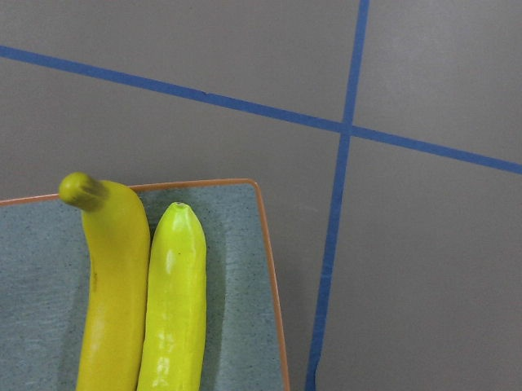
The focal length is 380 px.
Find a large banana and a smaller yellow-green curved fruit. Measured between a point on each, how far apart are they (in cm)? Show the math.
Large banana: pixel (117, 231), depth ≈ 22.2 cm
Smaller yellow-green curved fruit: pixel (176, 297), depth ≈ 23.9 cm
Gap across the image ≈ 5.3 cm
Depth gap = 23.9 − 22.2 = 1.7 cm
Total distance = √(gap across the image² + depth gap²) = √(5.3² + 1.7²) = 5.6 cm
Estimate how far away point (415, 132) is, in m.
0.369
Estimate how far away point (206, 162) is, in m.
0.333
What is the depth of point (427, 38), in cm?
38.8
